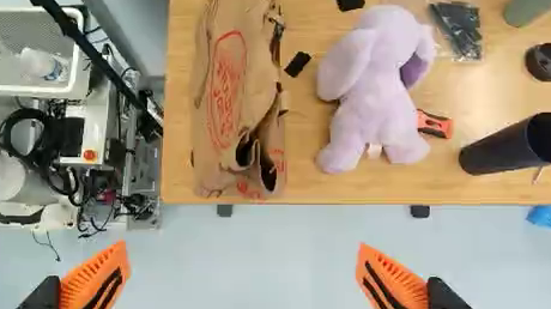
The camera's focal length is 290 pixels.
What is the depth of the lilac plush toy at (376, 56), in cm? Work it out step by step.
Actual size ≈ 24.5 cm
Edges: (376, 6), (376, 146)
Apparent size = 146 - 6 = 140 px
Distance = focal length × actual size / apparent size = 290 × 24.5 / 140 = 50.8 cm
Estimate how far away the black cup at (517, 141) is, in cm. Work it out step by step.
Actual size ≈ 8.1 cm
Edges: (514, 123), (523, 169)
Apparent size = √((523 - 514)² + (169 - 123)²) = 47 px
Distance = focal length × actual size / apparent size = 290 × 8.1 / 47 = 50.0 cm
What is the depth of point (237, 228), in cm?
128.8
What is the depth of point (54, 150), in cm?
87.9
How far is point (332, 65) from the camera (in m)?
0.549
